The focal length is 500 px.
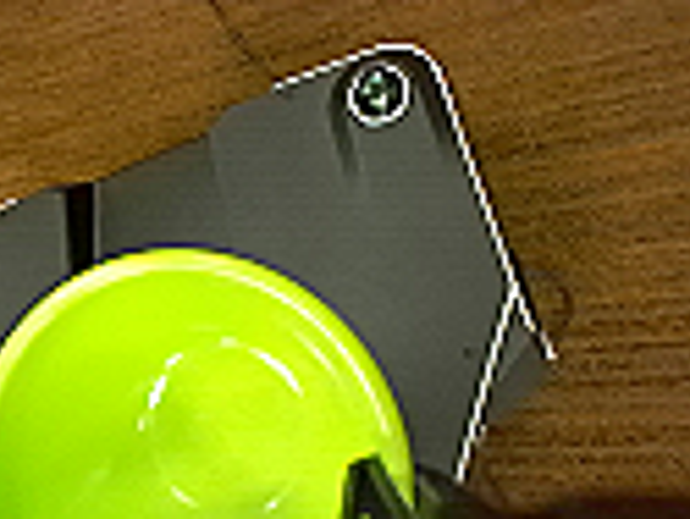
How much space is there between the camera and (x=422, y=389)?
0.380 metres

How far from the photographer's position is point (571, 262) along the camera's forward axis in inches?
24.92

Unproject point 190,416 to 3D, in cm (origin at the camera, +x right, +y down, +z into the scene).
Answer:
(-4.8, 4.9, 15.1)

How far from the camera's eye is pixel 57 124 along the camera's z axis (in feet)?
2.780

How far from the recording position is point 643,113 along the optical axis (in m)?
0.620

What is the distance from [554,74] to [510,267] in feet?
1.246

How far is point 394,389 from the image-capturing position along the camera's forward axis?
0.387m

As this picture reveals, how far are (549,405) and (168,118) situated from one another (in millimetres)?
691

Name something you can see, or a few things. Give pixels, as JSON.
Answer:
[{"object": "bright green bowl", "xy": [184, 400]}]

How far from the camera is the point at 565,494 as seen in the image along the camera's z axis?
0.619 meters

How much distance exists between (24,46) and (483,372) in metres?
0.989

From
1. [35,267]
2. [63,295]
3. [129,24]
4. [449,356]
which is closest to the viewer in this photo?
[63,295]

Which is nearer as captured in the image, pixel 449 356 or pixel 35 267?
pixel 449 356

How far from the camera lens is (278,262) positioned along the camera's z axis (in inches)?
17.41

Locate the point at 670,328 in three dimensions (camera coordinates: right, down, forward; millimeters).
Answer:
(383, 82, 613)

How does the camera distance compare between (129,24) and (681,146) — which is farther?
(129,24)

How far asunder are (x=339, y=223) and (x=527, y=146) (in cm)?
33.8

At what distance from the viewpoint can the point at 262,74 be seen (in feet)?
2.379
